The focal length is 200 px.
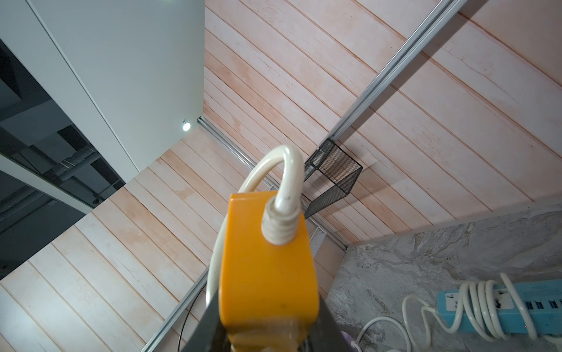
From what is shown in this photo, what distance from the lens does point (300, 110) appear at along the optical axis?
0.655m

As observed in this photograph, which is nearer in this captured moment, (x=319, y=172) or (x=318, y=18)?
(x=318, y=18)

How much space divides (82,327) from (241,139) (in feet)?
2.793

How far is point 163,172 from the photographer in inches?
35.65

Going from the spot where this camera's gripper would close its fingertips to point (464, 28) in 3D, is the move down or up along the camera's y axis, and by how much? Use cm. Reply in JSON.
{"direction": "up", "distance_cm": 27.9}

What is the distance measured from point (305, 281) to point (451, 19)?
19.31 inches

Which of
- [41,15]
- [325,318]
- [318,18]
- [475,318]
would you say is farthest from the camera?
[41,15]

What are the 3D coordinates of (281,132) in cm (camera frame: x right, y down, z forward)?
(4.5, -15.1, 77.7)

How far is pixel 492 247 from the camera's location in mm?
400

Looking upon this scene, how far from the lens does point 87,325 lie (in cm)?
63.8

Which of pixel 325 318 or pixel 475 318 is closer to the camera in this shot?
pixel 325 318

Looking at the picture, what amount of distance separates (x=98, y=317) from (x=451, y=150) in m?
1.126

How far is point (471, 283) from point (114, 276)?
98.9cm

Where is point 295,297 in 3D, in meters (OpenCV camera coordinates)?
(0.008, 0.038, 0.065)

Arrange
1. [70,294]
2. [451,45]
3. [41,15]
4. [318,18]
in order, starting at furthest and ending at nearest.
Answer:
1. [41,15]
2. [70,294]
3. [318,18]
4. [451,45]

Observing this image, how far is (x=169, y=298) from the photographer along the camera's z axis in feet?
2.369

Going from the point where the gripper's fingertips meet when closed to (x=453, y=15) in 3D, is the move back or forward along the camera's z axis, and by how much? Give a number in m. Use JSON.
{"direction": "forward", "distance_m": 0.237}

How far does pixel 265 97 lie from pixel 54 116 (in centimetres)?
212.3

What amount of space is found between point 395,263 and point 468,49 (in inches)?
20.51

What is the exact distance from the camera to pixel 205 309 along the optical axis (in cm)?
7.4

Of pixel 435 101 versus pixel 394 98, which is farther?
pixel 394 98

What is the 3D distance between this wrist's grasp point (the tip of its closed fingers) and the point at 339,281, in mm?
821

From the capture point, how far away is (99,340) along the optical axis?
2.069ft

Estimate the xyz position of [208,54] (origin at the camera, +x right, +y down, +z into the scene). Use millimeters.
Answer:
(-236, -432, 761)

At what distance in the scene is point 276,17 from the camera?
20.59 inches

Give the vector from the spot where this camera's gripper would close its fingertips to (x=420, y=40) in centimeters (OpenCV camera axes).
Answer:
(26.8, -27.1, 25.2)

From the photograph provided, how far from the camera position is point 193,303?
2.365ft
